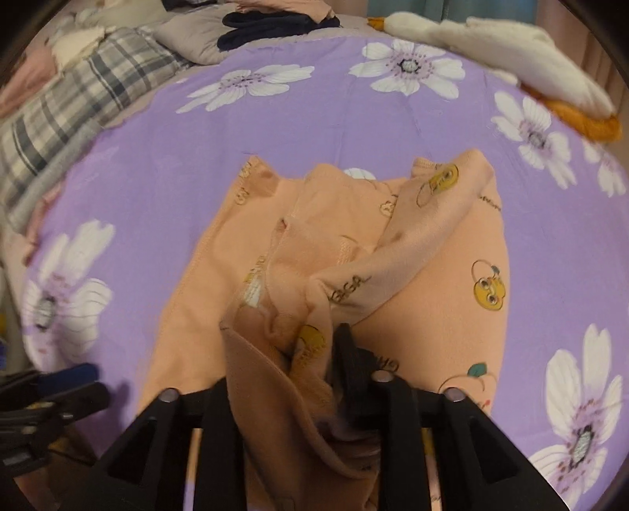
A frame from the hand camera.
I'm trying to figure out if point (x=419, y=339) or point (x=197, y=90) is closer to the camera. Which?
Point (x=419, y=339)
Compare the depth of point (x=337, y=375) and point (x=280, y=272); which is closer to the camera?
Point (x=337, y=375)
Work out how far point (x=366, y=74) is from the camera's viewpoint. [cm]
34.5 cm
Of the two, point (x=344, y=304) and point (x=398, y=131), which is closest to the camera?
Point (x=344, y=304)
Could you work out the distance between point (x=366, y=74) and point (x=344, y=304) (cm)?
46.5 cm
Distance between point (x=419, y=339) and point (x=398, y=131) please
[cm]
24.8 cm
